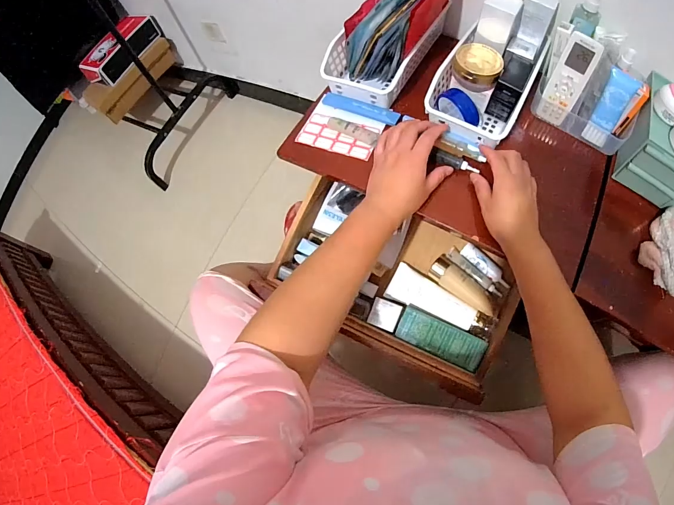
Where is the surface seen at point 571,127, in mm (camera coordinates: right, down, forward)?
(360, -207, 464)

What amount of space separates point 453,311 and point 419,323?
0.189ft

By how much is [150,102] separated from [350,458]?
1490 mm

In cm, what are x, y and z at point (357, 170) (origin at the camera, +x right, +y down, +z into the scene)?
(2.8, -12.0, 52.1)

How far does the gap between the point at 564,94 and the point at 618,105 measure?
3.42 inches

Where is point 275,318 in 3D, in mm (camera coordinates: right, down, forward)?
(-63, 65, 362)

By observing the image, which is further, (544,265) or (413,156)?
(413,156)

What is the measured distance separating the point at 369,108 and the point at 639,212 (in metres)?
0.45

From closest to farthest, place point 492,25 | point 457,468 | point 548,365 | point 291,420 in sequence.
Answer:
point 457,468, point 291,420, point 548,365, point 492,25

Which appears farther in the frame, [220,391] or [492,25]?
[492,25]

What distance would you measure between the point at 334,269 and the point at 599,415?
0.34m

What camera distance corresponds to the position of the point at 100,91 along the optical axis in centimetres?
104.9

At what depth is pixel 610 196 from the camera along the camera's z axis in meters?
0.43

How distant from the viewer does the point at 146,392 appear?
30.53 inches

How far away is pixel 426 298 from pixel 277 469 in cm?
36.9

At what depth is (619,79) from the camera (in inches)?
14.40

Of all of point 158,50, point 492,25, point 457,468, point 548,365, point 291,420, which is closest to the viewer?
point 457,468

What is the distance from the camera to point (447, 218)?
473mm

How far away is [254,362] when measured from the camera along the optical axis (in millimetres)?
319

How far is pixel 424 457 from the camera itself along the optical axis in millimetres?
277

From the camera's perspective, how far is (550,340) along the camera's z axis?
34.8 centimetres

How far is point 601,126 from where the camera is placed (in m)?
0.43

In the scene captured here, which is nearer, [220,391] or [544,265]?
[220,391]
